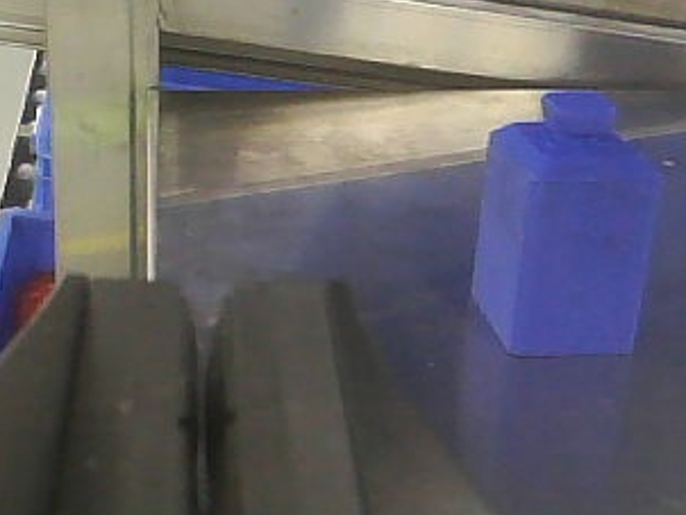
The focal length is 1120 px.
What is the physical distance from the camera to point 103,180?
0.65 m

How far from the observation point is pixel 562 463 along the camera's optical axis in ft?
1.20

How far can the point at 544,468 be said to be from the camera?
0.36 meters

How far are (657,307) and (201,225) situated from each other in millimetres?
183

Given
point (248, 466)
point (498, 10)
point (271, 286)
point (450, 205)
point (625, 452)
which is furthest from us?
point (498, 10)

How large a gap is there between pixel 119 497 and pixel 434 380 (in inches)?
12.60

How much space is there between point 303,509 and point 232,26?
575 mm

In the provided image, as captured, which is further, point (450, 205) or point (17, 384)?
point (450, 205)

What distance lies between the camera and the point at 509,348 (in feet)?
1.36

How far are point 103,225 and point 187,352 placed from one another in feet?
1.90

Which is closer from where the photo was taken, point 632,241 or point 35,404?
point 35,404

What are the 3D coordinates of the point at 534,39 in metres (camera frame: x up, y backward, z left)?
(0.132, -0.689, -0.115)

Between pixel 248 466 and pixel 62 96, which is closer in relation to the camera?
pixel 248 466

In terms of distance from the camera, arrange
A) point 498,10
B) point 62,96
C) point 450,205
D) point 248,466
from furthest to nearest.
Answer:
point 498,10 > point 62,96 > point 450,205 > point 248,466

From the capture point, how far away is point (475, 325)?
43.2 cm

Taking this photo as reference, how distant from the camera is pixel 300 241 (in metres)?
0.48

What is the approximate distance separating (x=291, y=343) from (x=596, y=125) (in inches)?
12.43

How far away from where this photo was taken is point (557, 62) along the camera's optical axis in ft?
2.29

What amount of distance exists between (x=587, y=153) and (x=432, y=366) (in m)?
0.09

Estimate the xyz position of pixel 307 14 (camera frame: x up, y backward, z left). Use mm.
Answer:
(140, -642, 19)

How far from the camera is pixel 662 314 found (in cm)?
45.3

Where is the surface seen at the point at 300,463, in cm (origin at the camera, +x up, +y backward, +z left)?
(-1.5, -8.5, 0.3)

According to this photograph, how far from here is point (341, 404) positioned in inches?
3.63
